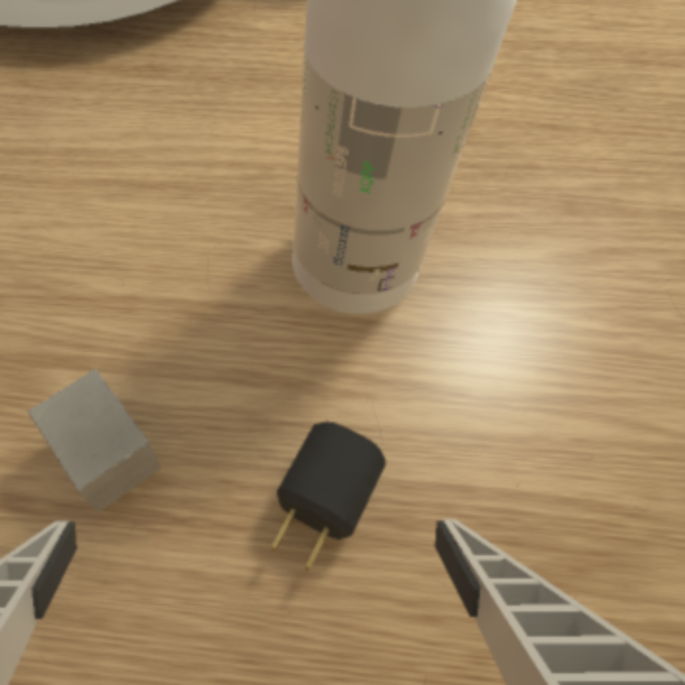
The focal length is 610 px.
Q: Say the depth of the plug. (Unit: millimetres) Just the number.
A: 203
Q: How far does the camera sit from the block (millimetres)? Just the number.
A: 208
Q: What is the distance that the fingertips are from the bottle (millimetres)? Just the number.
A: 120
